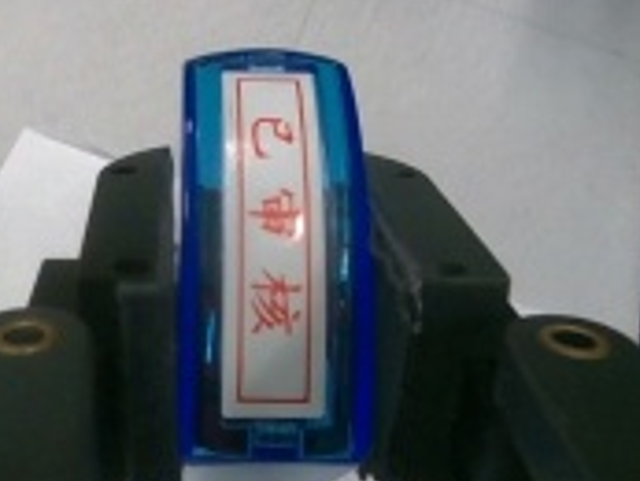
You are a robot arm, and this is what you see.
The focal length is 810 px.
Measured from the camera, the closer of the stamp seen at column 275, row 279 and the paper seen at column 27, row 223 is the stamp.
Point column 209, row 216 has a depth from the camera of 9.6 cm.
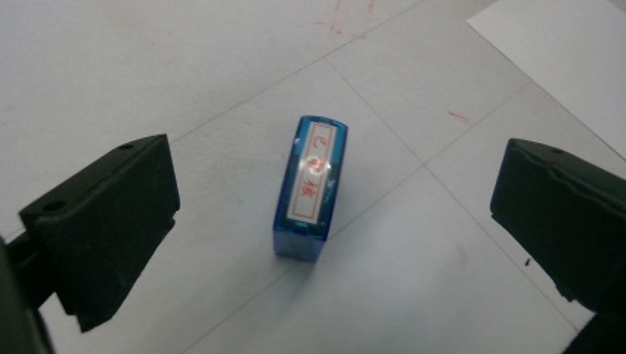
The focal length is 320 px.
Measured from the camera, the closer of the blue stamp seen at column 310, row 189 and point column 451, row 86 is the blue stamp seen at column 310, row 189.
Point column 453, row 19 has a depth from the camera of 22.1 cm.
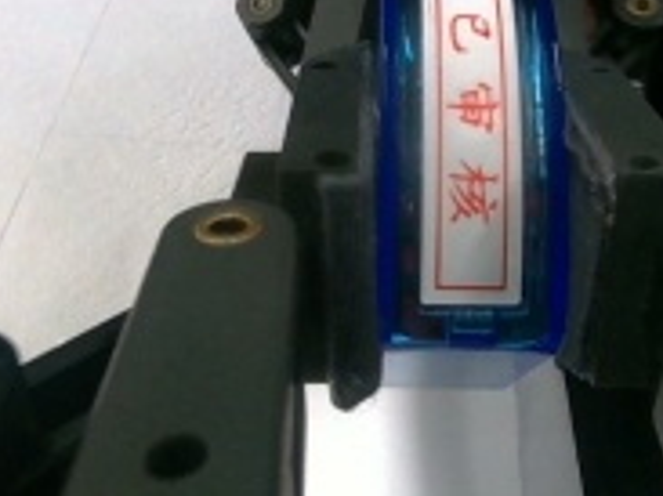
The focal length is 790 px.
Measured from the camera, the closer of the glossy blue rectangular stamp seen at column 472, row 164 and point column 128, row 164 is the glossy blue rectangular stamp seen at column 472, row 164.
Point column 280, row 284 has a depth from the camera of 7.1 cm.
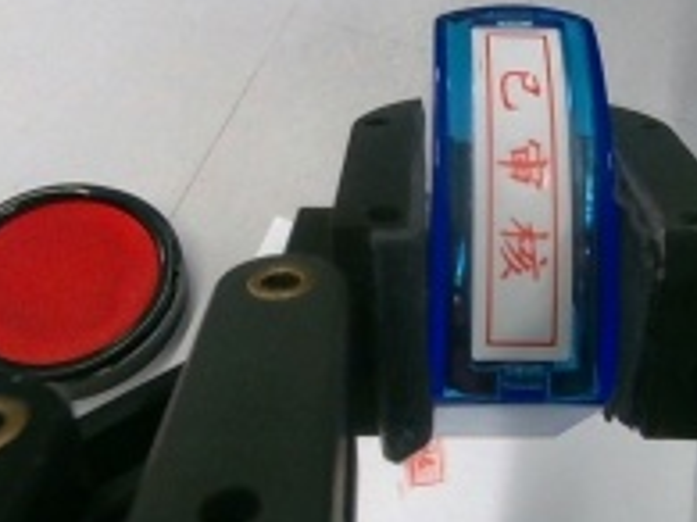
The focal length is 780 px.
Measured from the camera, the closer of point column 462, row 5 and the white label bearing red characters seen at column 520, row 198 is the white label bearing red characters seen at column 520, row 198.
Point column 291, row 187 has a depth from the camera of 27.3 cm.
